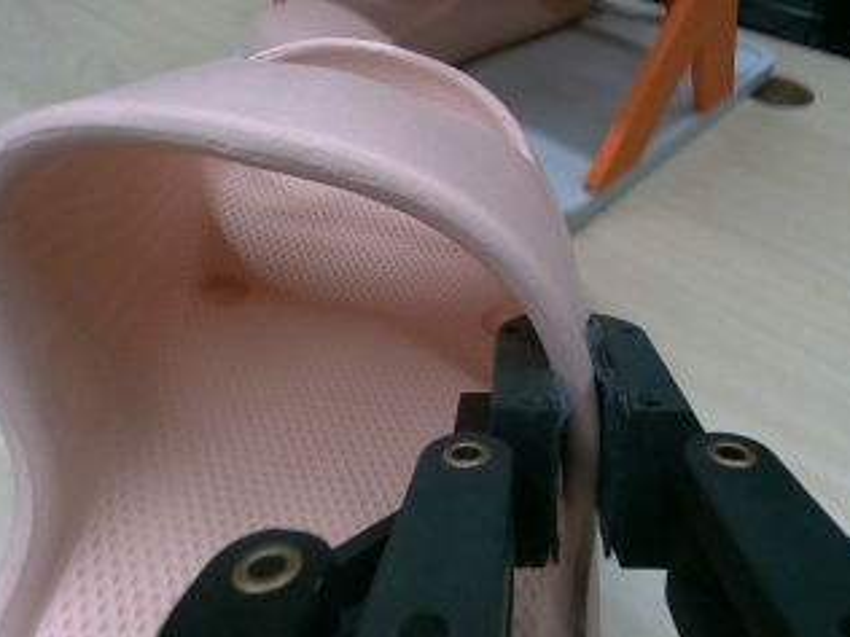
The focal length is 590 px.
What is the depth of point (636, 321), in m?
0.220
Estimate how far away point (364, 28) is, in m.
0.296
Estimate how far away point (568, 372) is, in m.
0.086
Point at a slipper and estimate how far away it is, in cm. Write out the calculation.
Position in the image: (453, 30)
Opposite edges: (248, 32), (539, 32)
Apparent span = 539 − 248 = 291 px
Real span ≈ 17.3 cm
Depth = focal length × real span / apparent span = 590 × 17.3 / 291 = 35.1 cm
